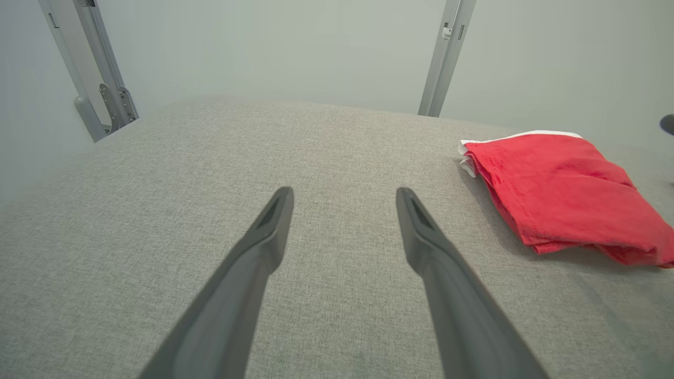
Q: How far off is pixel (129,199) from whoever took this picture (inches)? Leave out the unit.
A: 9.6
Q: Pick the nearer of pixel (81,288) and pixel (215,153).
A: pixel (81,288)
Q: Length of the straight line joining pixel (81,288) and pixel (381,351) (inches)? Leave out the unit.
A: 8.6
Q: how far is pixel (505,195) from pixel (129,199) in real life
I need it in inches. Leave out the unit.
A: 13.9
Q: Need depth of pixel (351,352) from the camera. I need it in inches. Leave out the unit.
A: 6.4
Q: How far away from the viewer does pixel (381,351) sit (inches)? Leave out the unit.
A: 6.4
